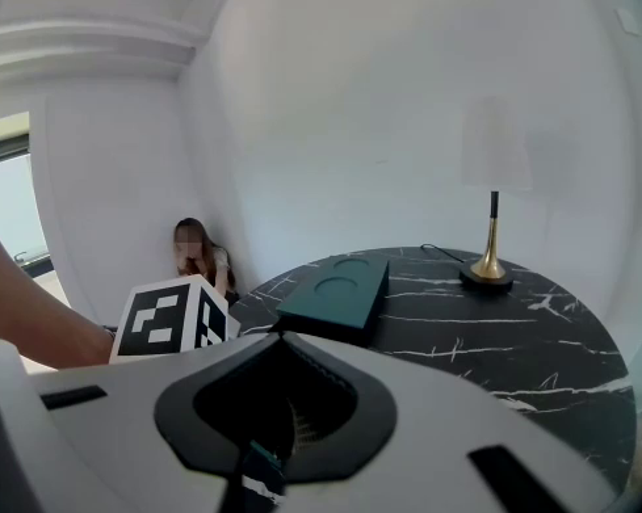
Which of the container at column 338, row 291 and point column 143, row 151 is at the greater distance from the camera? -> point column 143, row 151
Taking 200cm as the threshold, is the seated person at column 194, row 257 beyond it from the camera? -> No.
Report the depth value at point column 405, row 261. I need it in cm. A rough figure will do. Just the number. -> 60
